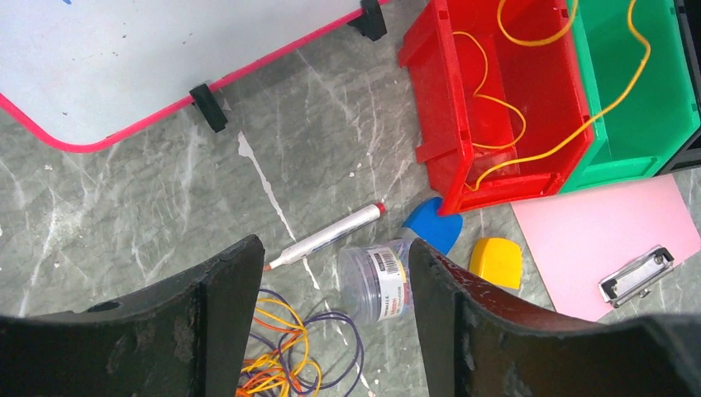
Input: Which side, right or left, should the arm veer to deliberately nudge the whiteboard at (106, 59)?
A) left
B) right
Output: A
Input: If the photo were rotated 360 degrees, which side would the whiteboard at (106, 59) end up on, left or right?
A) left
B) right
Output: A
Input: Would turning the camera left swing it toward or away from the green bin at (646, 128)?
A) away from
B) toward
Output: A
